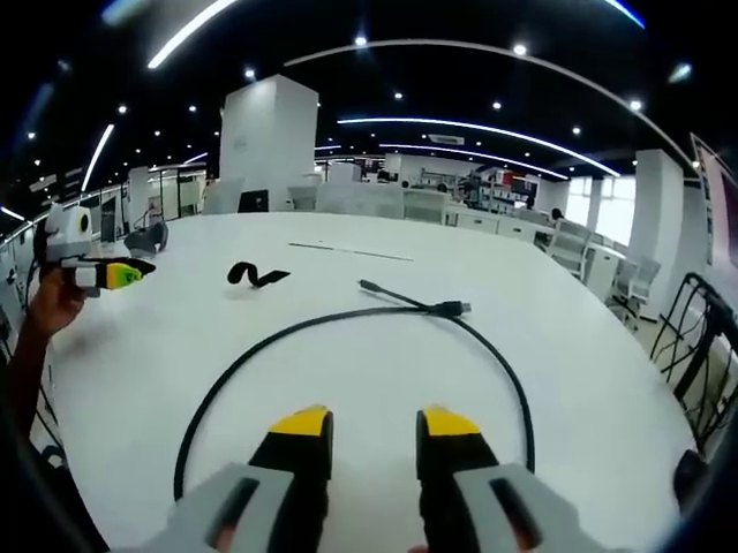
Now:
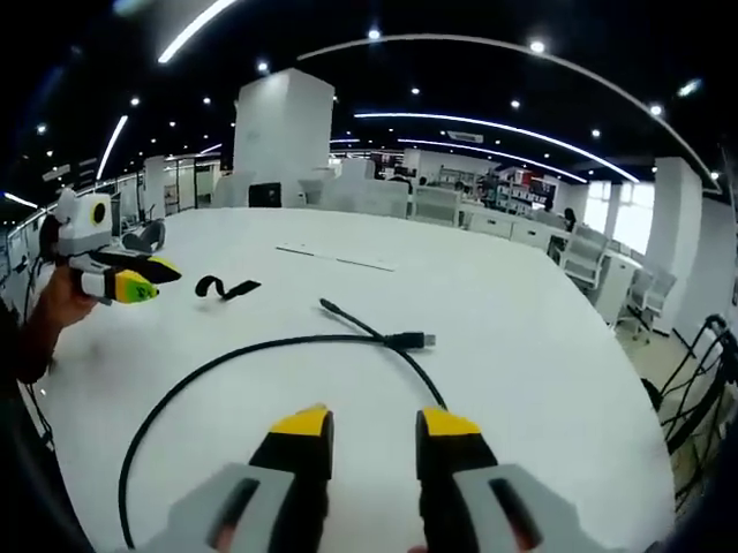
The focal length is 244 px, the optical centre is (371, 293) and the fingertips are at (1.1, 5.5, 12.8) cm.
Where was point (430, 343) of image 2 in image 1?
[467, 310]
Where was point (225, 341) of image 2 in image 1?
[264, 325]
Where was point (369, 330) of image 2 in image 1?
[413, 302]
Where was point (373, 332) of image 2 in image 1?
[417, 303]
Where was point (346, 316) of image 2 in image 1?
[388, 293]
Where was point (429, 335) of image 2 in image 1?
[466, 304]
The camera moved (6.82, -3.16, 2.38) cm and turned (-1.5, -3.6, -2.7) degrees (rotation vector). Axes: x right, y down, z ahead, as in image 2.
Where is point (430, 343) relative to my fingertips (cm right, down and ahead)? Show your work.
Match in image 1: (467, 310)
Lens distortion: too large to triangulate
Estimated depth ≈ 23.5 cm
Right of the camera ≈ 5.9 cm
Down from the camera ≈ 5.0 cm
From the fingertips = (right, down, depth) - fingertips = (5.9, 5.0, 23.5) - (1.1, 5.5, 12.8) = (4.8, -0.5, 10.7) cm
Is that point where the fingertips would close? no
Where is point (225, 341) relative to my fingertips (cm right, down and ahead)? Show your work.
Match in image 1: (264, 325)
Lens distortion: too large to triangulate
Estimated depth ≈ 22.5 cm
Right of the camera ≈ -15.7 cm
Down from the camera ≈ 5.2 cm
From the fingertips = (right, down, depth) - fingertips = (-15.7, 5.2, 22.5) - (1.1, 5.5, 12.8) = (-16.8, -0.3, 9.7) cm
Is that point where the fingertips would close? no
